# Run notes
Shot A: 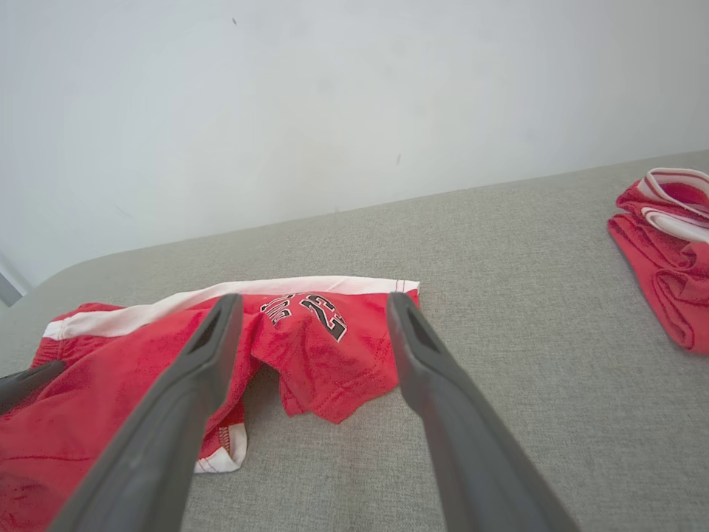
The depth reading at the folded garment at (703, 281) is 7.9 in.
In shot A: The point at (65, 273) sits 21.5 in from the camera.
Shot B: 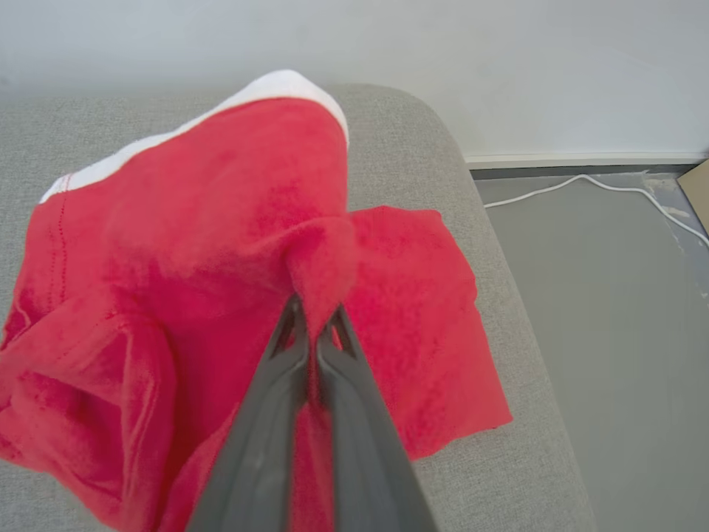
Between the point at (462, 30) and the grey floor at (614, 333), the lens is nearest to the point at (462, 30).
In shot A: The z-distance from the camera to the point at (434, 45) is 18.1 in.
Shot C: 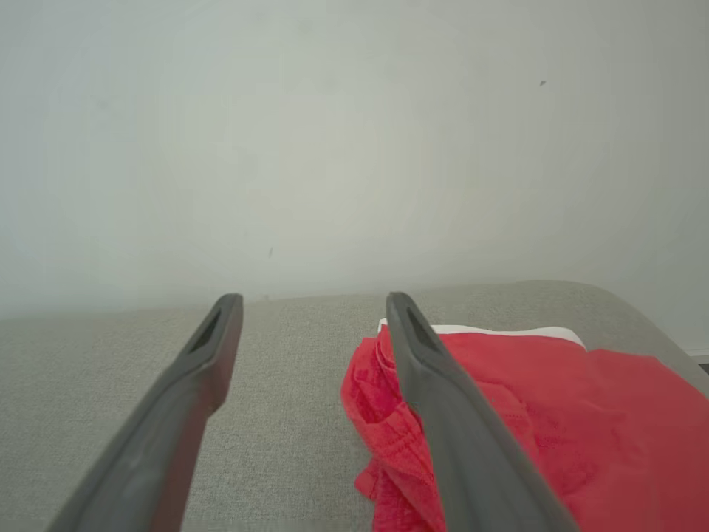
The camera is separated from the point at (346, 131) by 18.1 in.
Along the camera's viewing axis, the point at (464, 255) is 21.7 in out.
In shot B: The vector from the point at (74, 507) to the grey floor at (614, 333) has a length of 29.9 in.
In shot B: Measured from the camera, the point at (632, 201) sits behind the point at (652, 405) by 6.9 in.
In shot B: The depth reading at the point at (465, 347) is 9.6 in.
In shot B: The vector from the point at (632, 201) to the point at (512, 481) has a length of 30.4 in.
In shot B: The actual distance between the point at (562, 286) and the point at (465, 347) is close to 20.2 in.
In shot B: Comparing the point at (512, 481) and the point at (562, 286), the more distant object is the point at (562, 286).
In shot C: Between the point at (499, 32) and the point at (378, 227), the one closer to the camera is the point at (499, 32).
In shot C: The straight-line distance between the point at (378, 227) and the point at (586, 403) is 14.0 in.
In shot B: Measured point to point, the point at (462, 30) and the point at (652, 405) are 25.4 in apart.
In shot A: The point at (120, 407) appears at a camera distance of 7.8 in.
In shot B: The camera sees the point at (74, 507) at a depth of 6.8 in.
